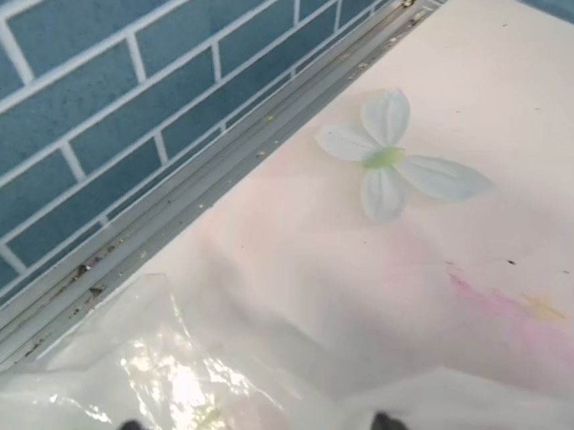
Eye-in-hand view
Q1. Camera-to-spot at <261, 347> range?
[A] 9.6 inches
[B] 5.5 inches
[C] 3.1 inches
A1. A

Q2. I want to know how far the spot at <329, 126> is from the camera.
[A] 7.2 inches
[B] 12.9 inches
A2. B

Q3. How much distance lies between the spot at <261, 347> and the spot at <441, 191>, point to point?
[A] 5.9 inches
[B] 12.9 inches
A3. A

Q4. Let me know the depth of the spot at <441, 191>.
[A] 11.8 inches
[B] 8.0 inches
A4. A

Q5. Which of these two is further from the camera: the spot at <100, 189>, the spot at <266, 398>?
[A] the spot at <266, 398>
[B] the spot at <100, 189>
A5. B

